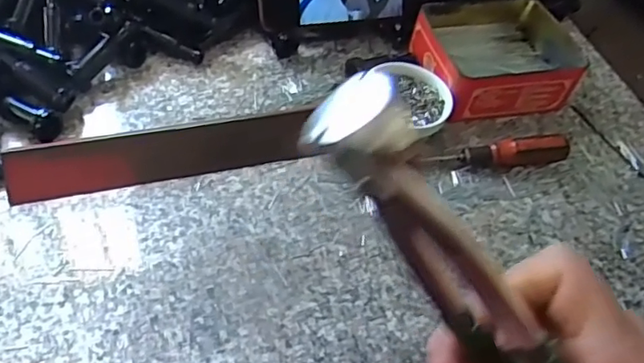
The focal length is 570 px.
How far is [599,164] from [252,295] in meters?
0.309

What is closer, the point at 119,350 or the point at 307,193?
the point at 119,350

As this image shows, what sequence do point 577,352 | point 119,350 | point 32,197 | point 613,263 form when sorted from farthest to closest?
point 613,263, point 32,197, point 119,350, point 577,352

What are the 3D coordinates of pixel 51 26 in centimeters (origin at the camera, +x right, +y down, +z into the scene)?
(-22.2, -12.7, 44.6)

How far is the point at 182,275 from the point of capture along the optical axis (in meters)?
0.366

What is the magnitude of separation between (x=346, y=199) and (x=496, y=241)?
110 mm

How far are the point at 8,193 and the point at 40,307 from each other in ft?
0.283

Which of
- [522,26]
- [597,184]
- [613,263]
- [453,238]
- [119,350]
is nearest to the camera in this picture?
[453,238]

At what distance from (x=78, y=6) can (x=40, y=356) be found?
0.280 m

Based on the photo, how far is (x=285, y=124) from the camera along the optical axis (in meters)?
0.456

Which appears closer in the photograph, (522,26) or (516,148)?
(516,148)

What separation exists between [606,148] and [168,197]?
362 mm

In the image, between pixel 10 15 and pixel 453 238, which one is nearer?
pixel 453 238

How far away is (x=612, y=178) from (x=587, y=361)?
322 mm

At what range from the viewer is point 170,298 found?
1.166ft

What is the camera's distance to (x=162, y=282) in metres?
0.361

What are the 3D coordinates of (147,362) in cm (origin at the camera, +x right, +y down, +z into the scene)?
(-10.1, 10.3, 33.1)

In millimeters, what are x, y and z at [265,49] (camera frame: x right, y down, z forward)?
(-52, -121, 511)

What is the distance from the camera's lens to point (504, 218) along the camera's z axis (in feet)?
1.423

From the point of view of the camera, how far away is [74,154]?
0.401 m

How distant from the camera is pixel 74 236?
37.0 cm

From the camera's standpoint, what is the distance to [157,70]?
47.5cm

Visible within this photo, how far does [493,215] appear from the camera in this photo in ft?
1.423
